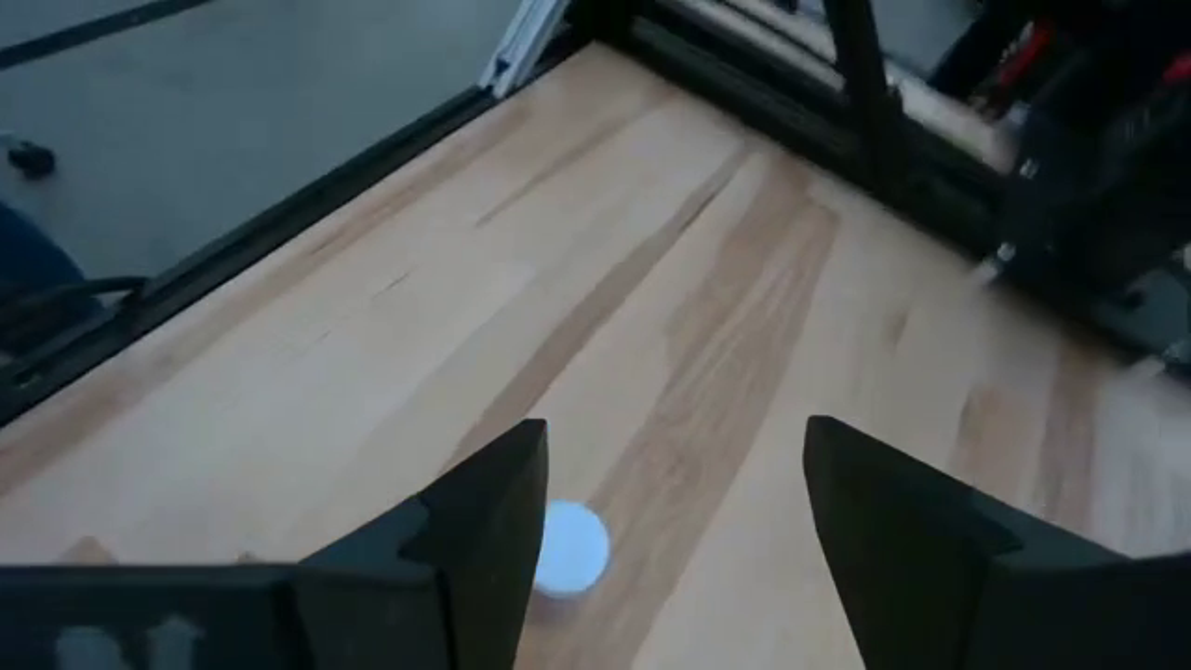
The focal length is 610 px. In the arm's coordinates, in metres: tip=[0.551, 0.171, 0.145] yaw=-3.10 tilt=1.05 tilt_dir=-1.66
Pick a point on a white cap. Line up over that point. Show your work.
White cap: at (577, 546)
Spot straight below the gripper: (579, 578)
Offset right in the image ≈ -0.002 m
Offset up in the image ≈ 0.009 m
Image right, in the arm's axes = (cos(yaw), sin(yaw)) = (cos(-3.10), sin(-3.10)) = (-0.999, -0.042)
Image up, in the arm's axes = (-sin(yaw), cos(yaw)) = (0.042, -0.999)
Move = offset right × image right + offset up × image up = -0.002 × (-0.999, -0.042) + 0.009 × (0.042, -0.999) = (0.002, -0.009) m
Target = tip + move = (0.551, 0.171) + (0.002, -0.009) = (0.553, 0.162) m
Length of the move = √(0.002² + (-0.009)²) = 0.009 m
Already lined up (within 0.02 m)? 0.009 < 0.02, so yes
